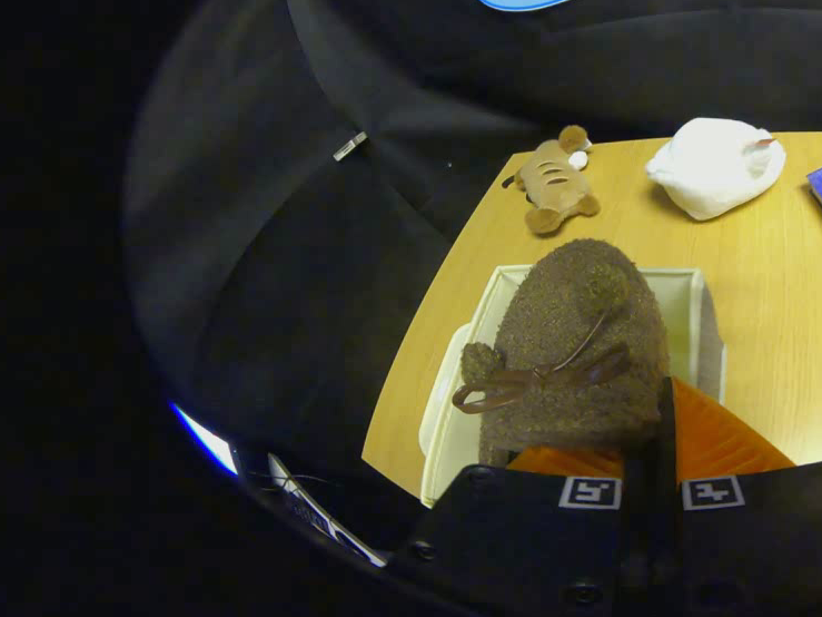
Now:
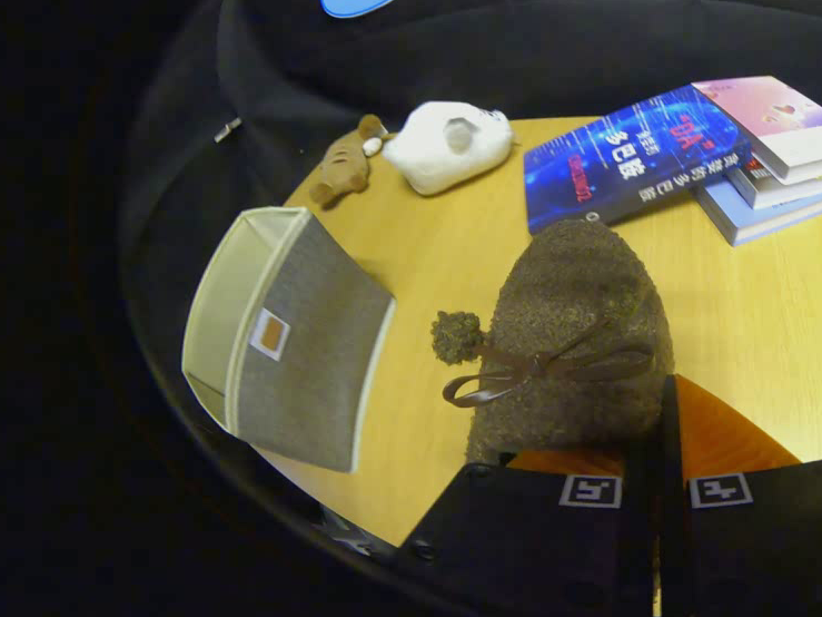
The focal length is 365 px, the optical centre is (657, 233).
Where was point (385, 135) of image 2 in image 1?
[590, 149]
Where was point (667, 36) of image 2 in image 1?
out of view
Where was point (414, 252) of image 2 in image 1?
[722, 284]
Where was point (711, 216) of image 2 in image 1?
out of view
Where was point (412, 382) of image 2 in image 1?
[777, 422]
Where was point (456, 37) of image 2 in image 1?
[671, 42]
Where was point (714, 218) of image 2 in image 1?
out of view
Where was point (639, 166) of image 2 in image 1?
out of view
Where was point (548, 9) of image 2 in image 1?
[777, 20]
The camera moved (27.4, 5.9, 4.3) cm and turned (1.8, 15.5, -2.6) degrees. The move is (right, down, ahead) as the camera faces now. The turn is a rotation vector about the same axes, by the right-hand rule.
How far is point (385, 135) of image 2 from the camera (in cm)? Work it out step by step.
In image 1: (590, 149)
Lens distortion: too large to triangulate
Depth by eye ≈ 60.3 cm
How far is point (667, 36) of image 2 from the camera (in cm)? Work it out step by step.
In image 1: out of view, so can't triangulate
Depth by eye ≈ 57.7 cm
